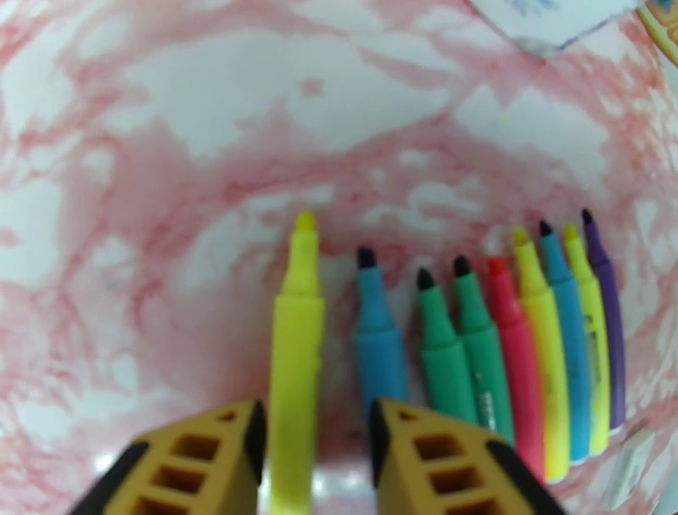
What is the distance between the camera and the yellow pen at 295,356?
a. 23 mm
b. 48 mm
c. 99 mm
c. 99 mm
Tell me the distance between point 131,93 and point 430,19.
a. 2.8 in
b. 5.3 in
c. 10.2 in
b. 5.3 in
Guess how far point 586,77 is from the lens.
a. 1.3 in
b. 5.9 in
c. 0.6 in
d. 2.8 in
b. 5.9 in
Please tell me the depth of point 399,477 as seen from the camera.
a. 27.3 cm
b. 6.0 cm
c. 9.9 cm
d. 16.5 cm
b. 6.0 cm
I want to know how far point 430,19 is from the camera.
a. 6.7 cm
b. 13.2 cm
b. 13.2 cm
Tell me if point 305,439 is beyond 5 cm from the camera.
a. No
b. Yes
b. Yes
